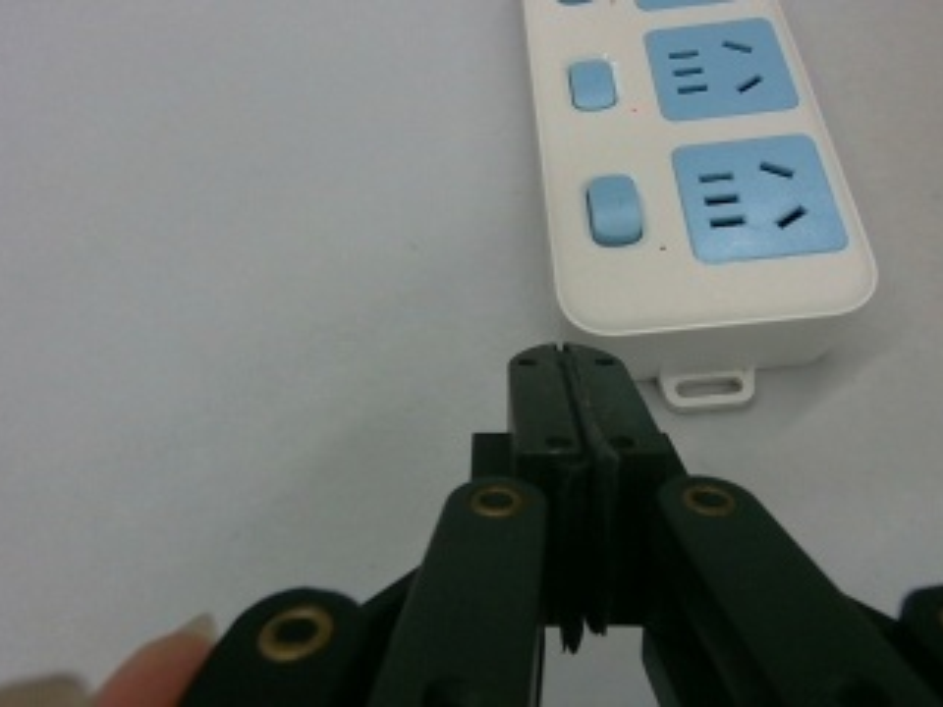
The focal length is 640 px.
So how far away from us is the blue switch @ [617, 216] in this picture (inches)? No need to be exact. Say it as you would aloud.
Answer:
Six inches.
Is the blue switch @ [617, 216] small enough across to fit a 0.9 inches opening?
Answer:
Yep.
